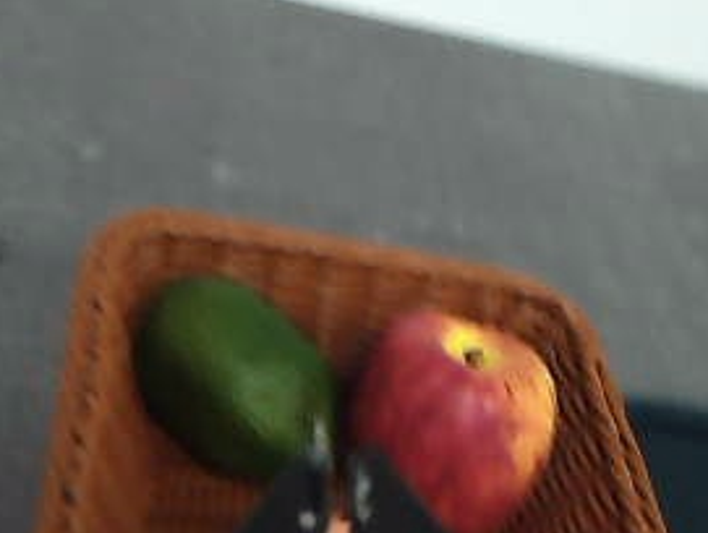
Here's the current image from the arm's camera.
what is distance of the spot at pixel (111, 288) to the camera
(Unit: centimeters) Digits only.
39.9
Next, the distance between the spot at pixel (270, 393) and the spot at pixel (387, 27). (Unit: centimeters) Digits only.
39.4
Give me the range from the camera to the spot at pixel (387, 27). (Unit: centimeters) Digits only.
73.9
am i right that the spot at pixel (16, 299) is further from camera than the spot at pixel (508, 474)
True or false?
True.
